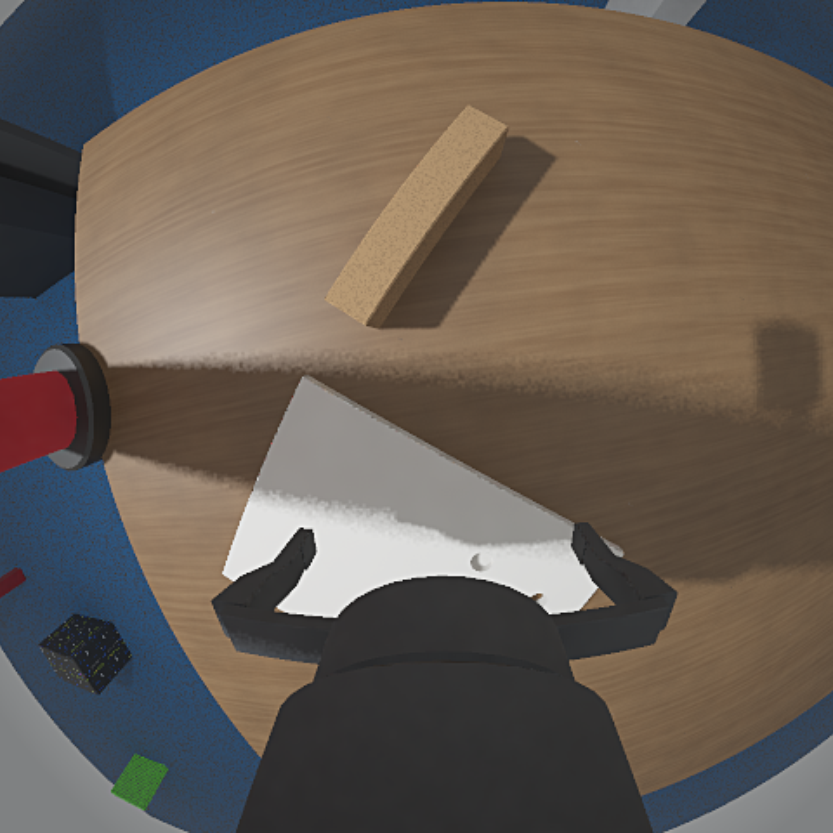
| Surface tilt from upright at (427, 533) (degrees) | 90 |
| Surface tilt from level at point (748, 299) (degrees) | 0 |
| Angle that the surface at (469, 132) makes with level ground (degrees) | 0 |
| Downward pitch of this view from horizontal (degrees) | 79 |
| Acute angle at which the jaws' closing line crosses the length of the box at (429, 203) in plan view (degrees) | 55 |
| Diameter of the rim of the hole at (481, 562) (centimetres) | 1.3 |
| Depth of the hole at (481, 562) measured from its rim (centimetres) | 0.5 |
